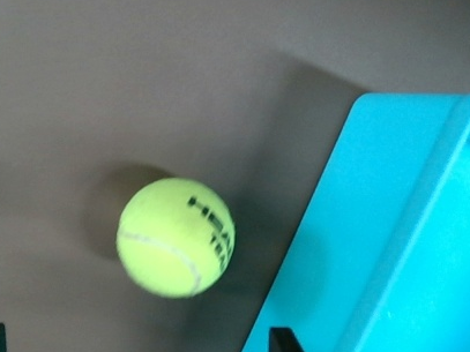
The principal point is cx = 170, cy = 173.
The camera defines the axes x forward, y right, z down. What's the position of the tennis ball relative to it in millimeters?
=> (228, 3, 32)
